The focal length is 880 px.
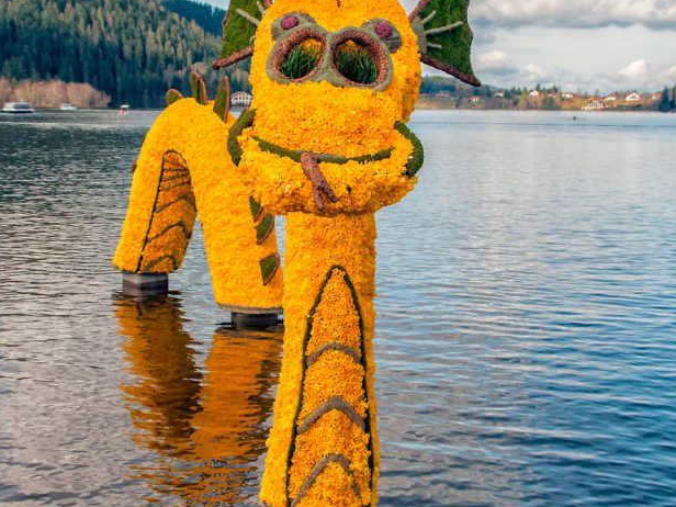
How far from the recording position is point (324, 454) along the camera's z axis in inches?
393

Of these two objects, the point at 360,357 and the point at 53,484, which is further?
the point at 53,484

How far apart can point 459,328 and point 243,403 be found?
25.1ft

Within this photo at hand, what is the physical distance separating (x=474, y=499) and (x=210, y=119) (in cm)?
1122

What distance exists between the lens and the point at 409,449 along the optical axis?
14063 mm

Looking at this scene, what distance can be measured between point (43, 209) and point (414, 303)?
80.5ft

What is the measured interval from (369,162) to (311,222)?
97cm

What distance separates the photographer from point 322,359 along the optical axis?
9.92m

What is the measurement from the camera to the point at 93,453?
43.6ft

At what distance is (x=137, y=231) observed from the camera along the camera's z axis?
2309 cm

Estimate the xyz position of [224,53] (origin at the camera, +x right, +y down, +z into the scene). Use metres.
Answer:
(-1.46, -2.57, 11.18)

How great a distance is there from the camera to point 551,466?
13653mm

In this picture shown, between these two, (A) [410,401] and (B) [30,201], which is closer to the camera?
(A) [410,401]

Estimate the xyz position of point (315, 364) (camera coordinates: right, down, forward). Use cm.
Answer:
(-25, 124, 993)

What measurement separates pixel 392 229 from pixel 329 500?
30093 mm

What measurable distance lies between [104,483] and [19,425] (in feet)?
8.78

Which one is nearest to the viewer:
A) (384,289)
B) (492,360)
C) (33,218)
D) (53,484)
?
(53,484)

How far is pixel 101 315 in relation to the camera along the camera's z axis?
2181 centimetres

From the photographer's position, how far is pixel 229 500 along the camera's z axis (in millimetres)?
12002

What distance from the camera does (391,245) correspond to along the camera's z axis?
116 feet

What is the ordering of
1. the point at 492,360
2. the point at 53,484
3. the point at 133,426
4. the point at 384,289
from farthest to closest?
the point at 384,289 > the point at 492,360 > the point at 133,426 > the point at 53,484

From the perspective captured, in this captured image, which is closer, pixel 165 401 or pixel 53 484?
pixel 53 484

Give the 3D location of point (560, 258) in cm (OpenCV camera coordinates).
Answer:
(817, 17, 3282)
